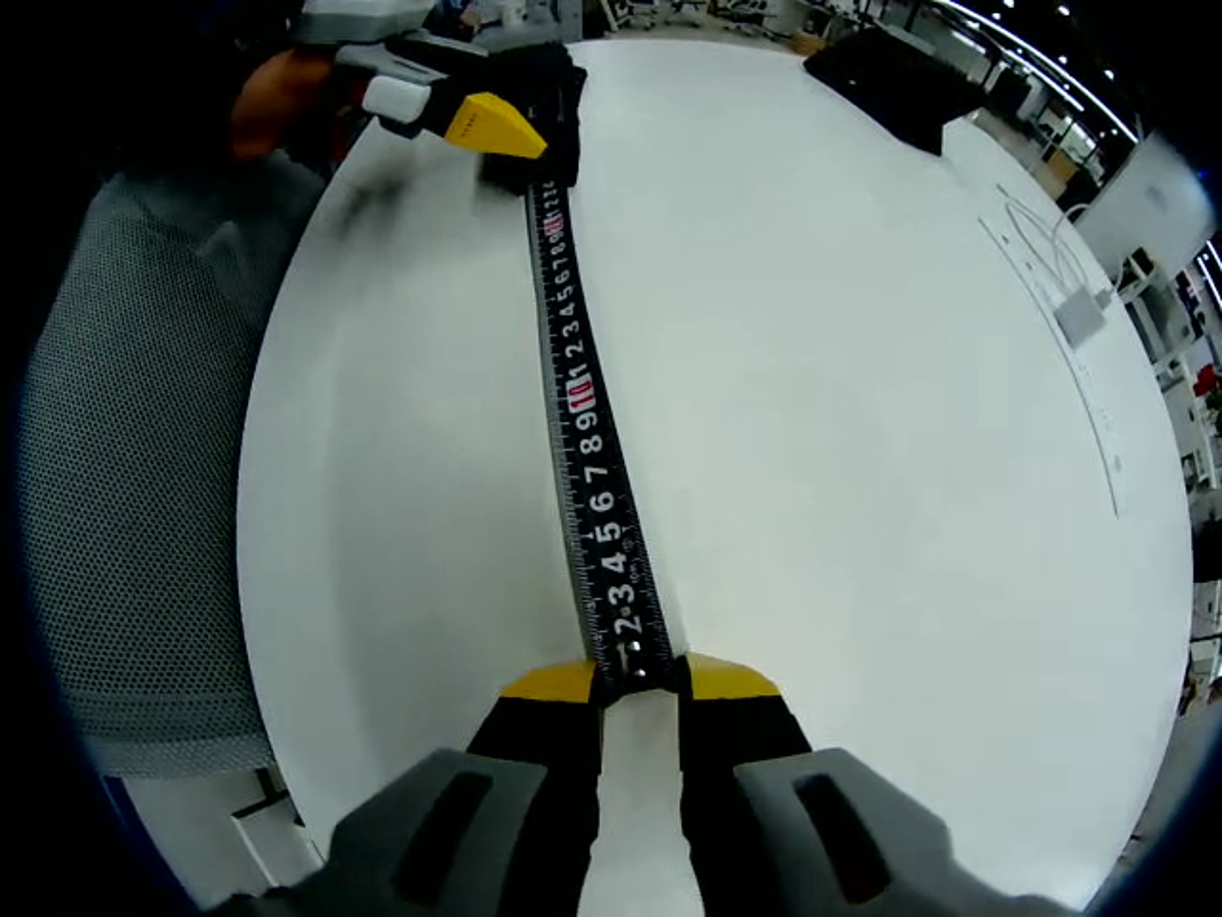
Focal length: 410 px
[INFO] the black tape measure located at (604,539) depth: 12.6cm
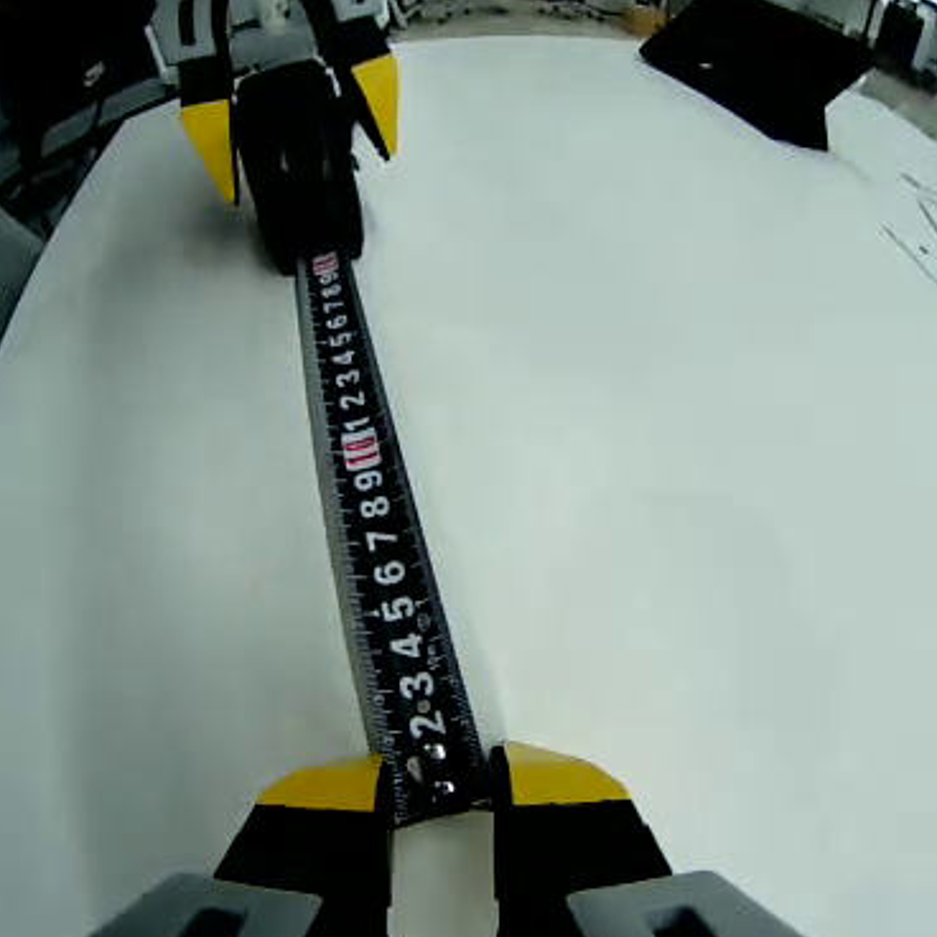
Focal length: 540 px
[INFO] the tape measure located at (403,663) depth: 13.1cm
